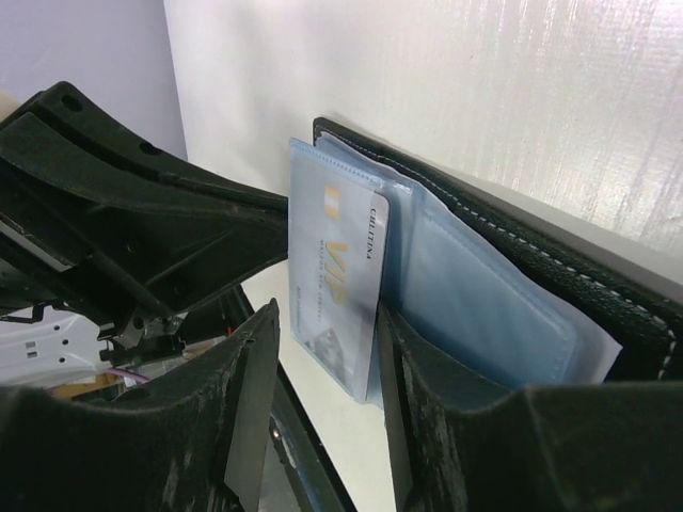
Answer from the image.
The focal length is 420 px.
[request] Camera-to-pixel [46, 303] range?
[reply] approx. 21.0cm
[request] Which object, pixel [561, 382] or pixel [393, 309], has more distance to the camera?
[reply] pixel [393, 309]
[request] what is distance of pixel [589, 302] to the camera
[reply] approx. 7.8cm
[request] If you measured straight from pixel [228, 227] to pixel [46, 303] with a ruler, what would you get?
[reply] approx. 11.2cm
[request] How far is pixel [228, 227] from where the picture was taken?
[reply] approx. 18.0cm
